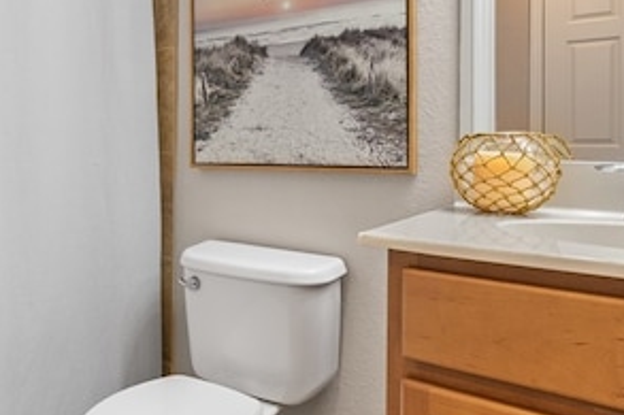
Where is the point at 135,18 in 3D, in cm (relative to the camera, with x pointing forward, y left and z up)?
(169, 50, 54)

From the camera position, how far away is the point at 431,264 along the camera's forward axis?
1014 mm

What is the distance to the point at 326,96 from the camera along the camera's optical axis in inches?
61.9

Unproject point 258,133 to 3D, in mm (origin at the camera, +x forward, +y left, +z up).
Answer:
(1651, 148, 198)

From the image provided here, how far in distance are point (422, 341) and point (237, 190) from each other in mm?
826

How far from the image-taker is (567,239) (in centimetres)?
125

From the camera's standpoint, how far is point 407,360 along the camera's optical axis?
40.7 inches

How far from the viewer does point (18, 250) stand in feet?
4.50

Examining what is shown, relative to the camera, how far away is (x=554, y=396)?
94 cm

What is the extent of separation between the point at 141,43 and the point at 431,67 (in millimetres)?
789

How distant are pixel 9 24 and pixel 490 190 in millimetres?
1090

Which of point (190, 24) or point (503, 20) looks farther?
point (190, 24)

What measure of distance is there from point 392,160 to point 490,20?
0.36 metres

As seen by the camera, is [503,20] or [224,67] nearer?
[503,20]

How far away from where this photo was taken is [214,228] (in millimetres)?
1759

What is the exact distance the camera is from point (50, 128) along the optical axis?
1439 millimetres

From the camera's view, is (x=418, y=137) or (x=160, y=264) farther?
(x=160, y=264)

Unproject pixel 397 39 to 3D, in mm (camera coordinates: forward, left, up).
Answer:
(1487, -180, 385)

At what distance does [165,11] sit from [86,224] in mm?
681

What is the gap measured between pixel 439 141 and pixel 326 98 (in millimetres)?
283

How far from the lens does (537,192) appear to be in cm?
131
